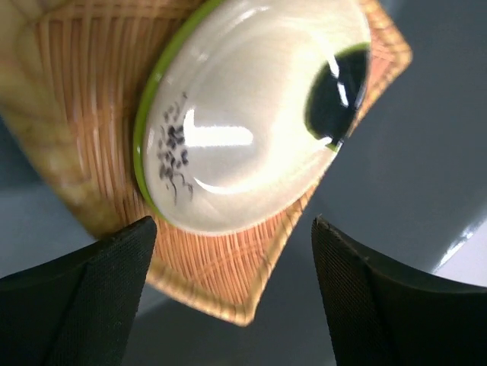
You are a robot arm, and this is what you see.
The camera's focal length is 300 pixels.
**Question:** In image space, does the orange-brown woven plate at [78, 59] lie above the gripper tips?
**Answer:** yes

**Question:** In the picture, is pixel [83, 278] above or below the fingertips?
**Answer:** below

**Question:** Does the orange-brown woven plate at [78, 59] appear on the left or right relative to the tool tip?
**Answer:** left

